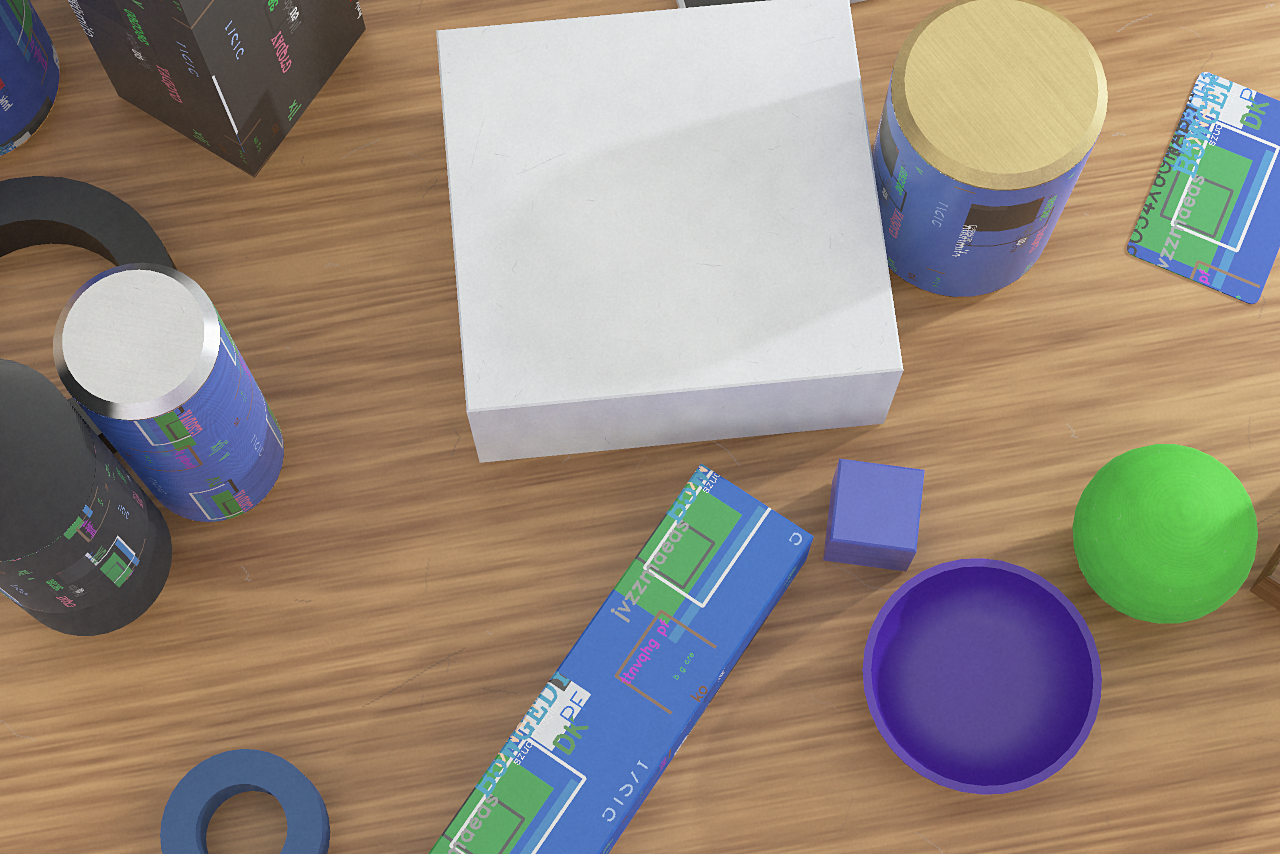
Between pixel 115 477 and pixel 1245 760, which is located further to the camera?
pixel 1245 760

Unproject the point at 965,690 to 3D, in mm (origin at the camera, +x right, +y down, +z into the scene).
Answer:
(118, 95, 761)

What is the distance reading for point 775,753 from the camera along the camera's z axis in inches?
29.85

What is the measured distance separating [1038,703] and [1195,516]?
0.302 ft

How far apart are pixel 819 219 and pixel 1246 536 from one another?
185 mm

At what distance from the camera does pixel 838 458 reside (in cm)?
79.1

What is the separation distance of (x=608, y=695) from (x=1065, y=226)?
0.263 m

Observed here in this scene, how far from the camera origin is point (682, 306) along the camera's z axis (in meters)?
0.742

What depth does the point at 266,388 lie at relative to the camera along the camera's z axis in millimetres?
800

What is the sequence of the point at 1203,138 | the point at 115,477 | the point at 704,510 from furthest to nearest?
the point at 1203,138, the point at 704,510, the point at 115,477

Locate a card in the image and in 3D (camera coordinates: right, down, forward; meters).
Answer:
(1217,192), at (0.226, -0.092, 0.823)

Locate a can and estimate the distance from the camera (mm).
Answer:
(169, 390), 658 mm

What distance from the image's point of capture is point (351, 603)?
2.542 ft

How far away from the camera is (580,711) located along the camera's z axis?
2.381ft

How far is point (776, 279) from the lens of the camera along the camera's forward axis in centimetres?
74.5

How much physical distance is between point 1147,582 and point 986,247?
0.435 feet

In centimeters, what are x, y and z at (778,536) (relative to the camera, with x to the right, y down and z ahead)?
(4.9, 3.9, 74.4)

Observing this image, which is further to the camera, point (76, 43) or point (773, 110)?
point (76, 43)

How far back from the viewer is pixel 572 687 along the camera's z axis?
0.728m
